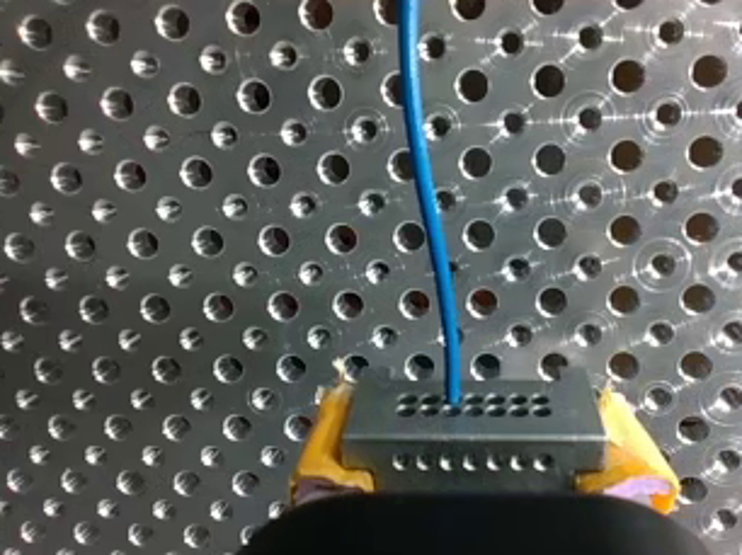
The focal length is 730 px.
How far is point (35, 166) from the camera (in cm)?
21.4
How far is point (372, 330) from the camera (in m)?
0.218
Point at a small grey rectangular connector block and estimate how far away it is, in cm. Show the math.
Position in the image: (512, 442)
Edge pixels: (345, 435), (604, 432)
Apparent size = sqrt((604 - 345)^2 + (435 - 432)^2) = 259 px
Actual size ≈ 4.1 cm
Distance from the camera = focal length * actual size / apparent size = 730 * 4.1 / 259 = 11.6 cm
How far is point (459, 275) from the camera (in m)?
0.211
